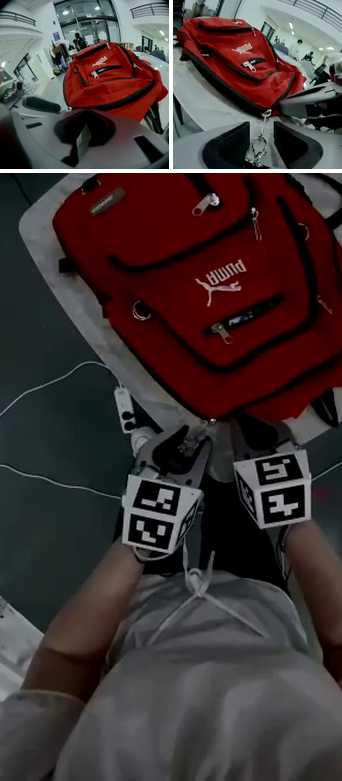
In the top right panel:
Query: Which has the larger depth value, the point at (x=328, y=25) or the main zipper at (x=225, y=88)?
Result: The point at (x=328, y=25).
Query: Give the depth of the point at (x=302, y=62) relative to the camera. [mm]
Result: About 1426 millimetres.
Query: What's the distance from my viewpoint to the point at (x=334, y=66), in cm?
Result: About 9.6 centimetres.
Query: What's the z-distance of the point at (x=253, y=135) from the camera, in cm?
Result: About 10.6 centimetres.
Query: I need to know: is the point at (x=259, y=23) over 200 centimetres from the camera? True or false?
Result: True.
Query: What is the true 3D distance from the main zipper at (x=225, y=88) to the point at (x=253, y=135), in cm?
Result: About 8.4 centimetres.
